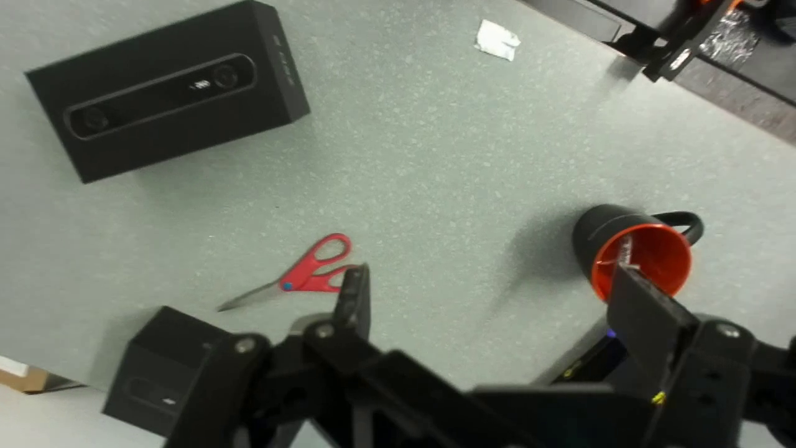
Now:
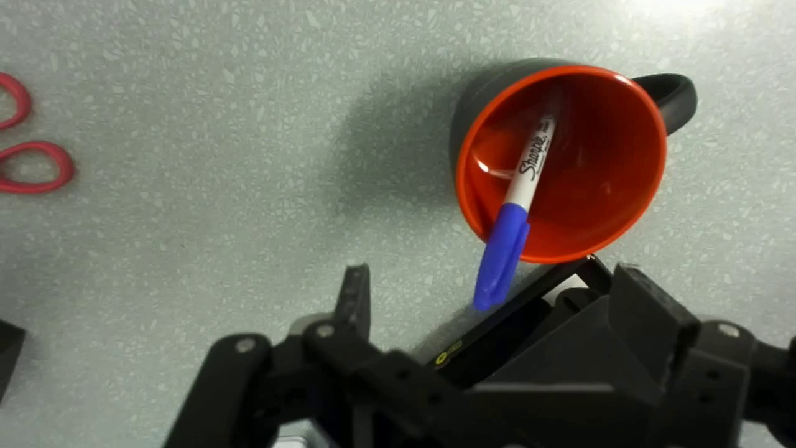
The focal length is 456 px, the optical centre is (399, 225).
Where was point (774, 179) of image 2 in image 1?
[760, 251]
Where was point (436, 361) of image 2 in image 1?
[565, 375]
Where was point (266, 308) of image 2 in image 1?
[460, 348]
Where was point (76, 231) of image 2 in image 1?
hidden
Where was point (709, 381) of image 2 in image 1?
on the gripper
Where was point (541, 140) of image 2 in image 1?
[626, 249]
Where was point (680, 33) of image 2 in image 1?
[691, 183]
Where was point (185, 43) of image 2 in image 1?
[432, 211]
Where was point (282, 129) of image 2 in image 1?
[478, 247]
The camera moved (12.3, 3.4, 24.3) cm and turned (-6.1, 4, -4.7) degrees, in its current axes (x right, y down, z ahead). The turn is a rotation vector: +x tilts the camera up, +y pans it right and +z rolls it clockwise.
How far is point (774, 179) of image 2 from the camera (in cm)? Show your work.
Same point in image 1: (760, 251)
Lens distortion: small
Without the rotation = (760, 251) rotated by (6.1, -4, 4.7) degrees = (709, 229)
Shift in x = 709 - 774 = -65 px
Pixels from centre = 709 - 399 = 310 px
Depth = (focal length × move right - pixels from centre × move ahead) / shift = (456 × 12.3 - 310 × 24.3) / (-65) = (5608.8 - 7533) / (-65) = -1924.2 / (-65) = 29.6 cm
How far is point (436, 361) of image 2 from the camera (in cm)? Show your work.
Same point in image 1: (565, 375)
Lens distortion: small
Without the rotation = (565, 375) rotated by (6.1, -4, 4.7) degrees = (515, 331)
Shift in x = 515 - 436 = 79 px
Pixels from centre = 515 - 399 = 116 px
Depth = (focal length × move right - pixels from centre × move ahead) / shift = (456 × 12.3 - 116 × 24.3) / 79 = (5608.8 - 2818.8) / 79 = 2790 / 79 = 35.3 cm
